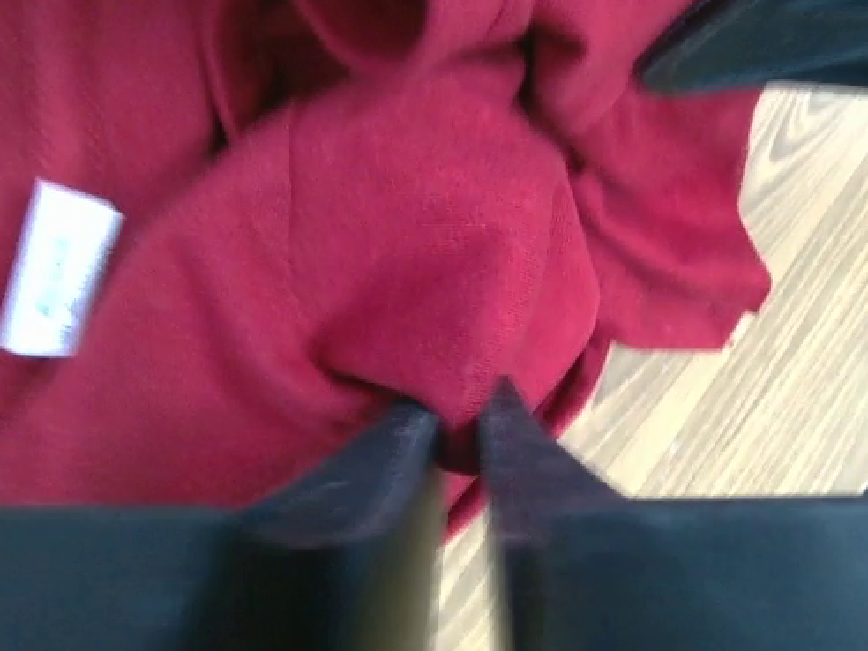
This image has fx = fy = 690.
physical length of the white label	30 millimetres
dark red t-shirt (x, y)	(417, 228)
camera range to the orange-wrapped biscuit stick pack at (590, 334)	no orange-wrapped biscuit stick pack in view
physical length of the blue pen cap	can't see any blue pen cap
